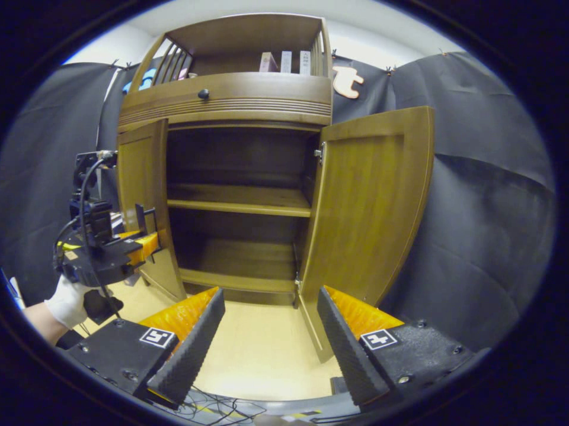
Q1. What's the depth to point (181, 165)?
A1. 70.0 cm

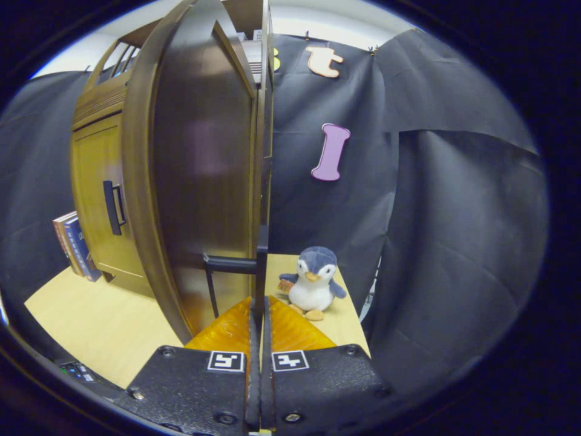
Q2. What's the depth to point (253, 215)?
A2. 34.7 cm

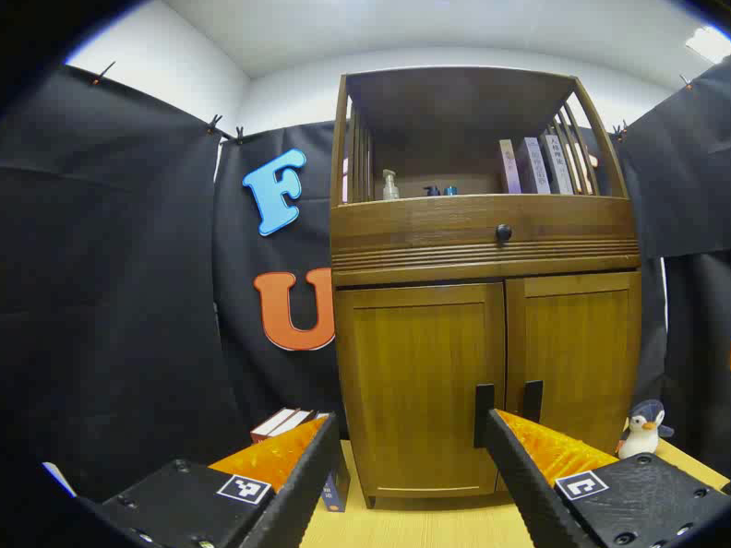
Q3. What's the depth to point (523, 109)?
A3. 57.8 cm

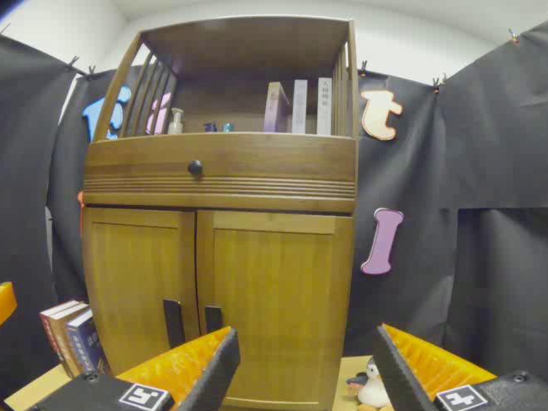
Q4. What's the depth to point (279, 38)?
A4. 66.8 cm

